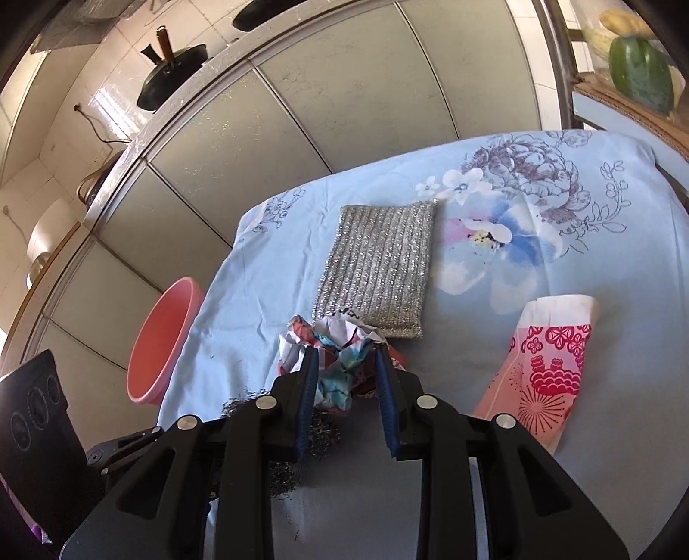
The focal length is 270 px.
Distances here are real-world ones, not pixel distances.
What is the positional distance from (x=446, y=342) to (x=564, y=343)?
0.240 feet

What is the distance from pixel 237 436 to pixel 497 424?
7.7 centimetres

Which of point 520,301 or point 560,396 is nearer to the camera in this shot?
point 560,396

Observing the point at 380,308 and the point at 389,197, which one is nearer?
the point at 380,308

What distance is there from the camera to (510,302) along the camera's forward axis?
13.6 centimetres

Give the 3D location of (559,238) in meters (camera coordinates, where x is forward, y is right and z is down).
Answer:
(0.136, 0.146, -0.031)

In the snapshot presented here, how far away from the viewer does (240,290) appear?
28.6 cm

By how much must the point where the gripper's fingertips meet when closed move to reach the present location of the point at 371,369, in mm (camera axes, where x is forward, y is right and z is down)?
(-3, 12, 6)

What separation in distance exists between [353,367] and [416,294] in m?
0.067

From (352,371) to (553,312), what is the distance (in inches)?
3.88

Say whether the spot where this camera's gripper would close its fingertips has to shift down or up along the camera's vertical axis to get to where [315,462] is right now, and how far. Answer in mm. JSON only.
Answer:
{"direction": "down", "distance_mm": 74}

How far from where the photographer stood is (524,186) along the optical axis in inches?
6.74

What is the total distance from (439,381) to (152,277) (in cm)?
103.1

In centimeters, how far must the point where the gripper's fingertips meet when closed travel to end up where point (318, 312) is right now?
6.9

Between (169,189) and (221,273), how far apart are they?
0.540 metres

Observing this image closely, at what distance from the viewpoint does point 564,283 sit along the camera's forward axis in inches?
4.76

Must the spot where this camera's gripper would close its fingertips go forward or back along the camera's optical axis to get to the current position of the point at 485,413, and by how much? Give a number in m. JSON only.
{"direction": "back", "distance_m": 0.029}

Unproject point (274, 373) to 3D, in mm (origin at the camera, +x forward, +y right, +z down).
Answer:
(193, -56, 70)

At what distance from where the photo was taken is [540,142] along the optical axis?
0.558ft

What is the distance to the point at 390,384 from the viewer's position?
0.090 metres

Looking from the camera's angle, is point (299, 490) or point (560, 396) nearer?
point (560, 396)

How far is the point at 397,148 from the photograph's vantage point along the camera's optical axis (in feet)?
2.223

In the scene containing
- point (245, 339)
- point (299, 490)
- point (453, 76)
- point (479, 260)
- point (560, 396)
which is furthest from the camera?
point (453, 76)

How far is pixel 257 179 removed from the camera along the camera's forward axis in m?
0.670

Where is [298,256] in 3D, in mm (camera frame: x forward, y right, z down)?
(263, -48, -27)

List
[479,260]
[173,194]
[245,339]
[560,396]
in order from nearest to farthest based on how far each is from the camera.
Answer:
[560,396]
[479,260]
[245,339]
[173,194]

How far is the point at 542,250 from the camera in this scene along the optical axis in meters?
0.140
